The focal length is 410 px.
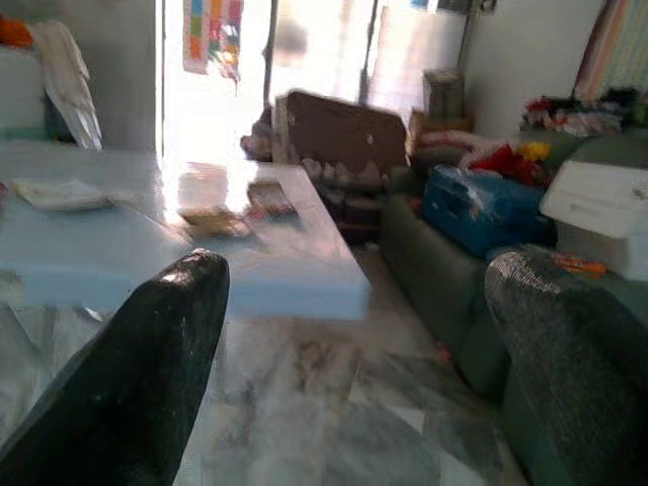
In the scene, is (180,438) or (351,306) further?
(351,306)

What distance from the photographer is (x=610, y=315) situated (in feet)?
0.223

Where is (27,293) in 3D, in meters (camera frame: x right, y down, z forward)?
(-0.297, 0.054, 0.401)

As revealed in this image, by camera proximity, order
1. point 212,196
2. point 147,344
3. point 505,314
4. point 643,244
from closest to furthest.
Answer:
1. point 147,344
2. point 505,314
3. point 212,196
4. point 643,244

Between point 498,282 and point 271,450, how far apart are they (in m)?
1.187

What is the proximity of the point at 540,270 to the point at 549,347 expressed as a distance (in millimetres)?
17

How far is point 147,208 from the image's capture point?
2.111 feet

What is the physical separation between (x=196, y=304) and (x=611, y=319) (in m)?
0.073

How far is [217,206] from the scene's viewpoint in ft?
2.304

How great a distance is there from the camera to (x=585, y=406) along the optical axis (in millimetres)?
67

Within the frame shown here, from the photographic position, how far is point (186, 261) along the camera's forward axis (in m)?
0.093

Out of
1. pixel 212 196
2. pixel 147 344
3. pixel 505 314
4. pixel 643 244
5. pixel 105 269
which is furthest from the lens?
pixel 643 244

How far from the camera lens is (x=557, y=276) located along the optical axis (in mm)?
81

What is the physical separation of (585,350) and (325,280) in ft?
1.355

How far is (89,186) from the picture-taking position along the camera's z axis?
2.188 feet

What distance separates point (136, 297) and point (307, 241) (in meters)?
0.521

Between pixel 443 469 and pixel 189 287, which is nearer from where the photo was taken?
pixel 189 287

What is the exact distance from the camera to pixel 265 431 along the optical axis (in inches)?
46.22

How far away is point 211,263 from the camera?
0.093m

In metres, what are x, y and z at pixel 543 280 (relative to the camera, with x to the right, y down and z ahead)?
(0.044, 0.008, 0.081)

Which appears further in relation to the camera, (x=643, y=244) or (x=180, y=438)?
(x=643, y=244)

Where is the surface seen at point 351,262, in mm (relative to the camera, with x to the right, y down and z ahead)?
(34, 31, 539)
